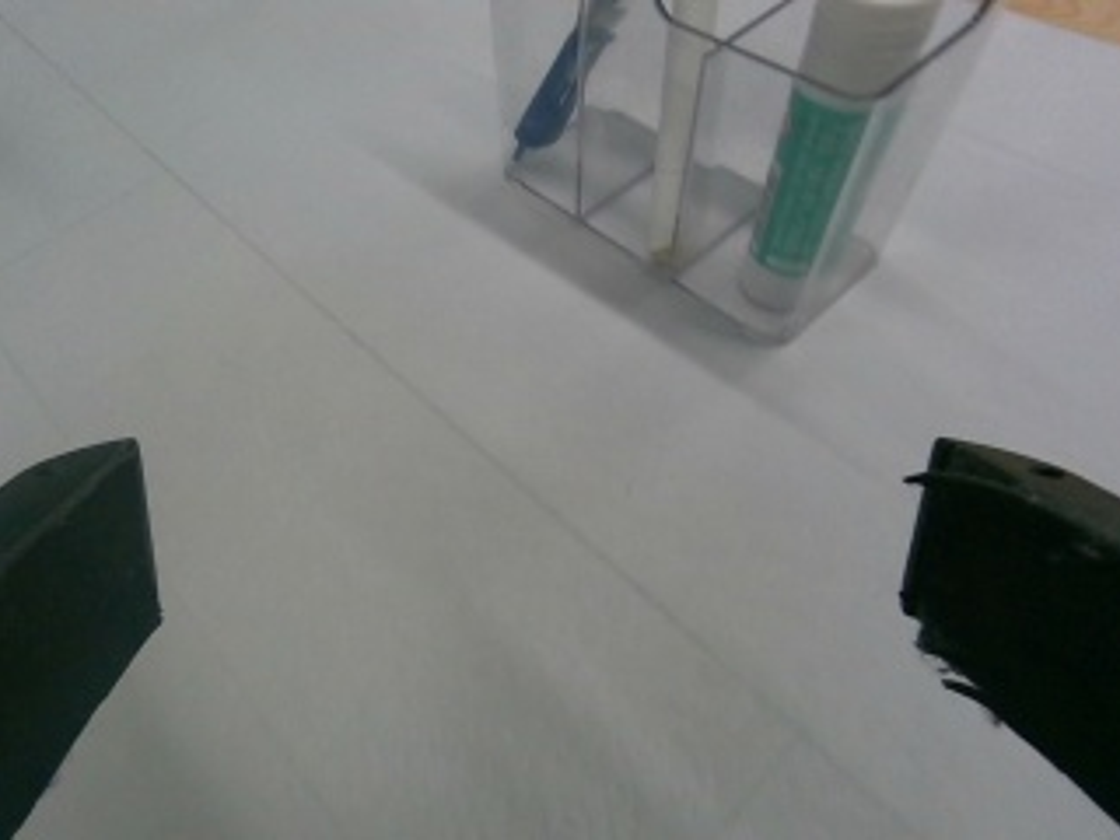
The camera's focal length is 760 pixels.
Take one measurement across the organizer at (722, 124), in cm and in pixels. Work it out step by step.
True size ≈ 13.2 cm
Opposite edges: (509, 171), (918, 171)
Size in pixels = 918 - 509 = 409 px
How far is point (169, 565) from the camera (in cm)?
21.5
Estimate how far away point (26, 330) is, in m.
0.275
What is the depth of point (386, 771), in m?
0.179
